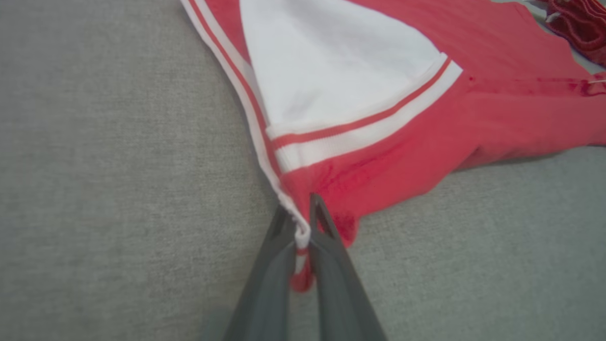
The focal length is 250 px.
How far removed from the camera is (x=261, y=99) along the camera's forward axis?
0.397 ft

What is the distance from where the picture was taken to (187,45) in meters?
0.14

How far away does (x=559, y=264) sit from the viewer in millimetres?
149

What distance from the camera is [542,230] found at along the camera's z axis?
0.15 metres

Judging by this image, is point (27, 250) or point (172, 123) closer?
point (27, 250)

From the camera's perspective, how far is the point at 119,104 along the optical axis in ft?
0.37

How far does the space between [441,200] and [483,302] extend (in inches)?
2.11

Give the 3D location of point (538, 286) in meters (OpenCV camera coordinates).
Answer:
(0.134, 0.066, 0.138)

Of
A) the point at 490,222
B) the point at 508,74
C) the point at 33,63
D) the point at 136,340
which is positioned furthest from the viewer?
the point at 508,74

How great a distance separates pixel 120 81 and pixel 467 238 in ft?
0.64

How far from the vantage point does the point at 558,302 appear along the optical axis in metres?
0.14

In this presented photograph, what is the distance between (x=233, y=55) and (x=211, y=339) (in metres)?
0.13

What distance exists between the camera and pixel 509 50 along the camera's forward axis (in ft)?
0.69

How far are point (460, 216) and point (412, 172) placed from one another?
4.3 centimetres

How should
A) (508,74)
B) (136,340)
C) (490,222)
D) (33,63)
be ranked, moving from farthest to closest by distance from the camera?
(508,74) > (490,222) > (33,63) > (136,340)

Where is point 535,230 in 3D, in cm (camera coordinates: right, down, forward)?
(14.5, 3.8, 15.2)

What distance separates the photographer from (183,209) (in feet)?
0.33

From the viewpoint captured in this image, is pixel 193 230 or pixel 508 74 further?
pixel 508 74

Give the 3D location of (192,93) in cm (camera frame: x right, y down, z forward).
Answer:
(-5.5, -3.8, 12.4)

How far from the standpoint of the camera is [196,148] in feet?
0.37

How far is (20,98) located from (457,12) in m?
0.31

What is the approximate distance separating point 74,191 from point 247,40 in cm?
10.3

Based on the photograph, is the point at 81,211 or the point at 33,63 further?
the point at 33,63
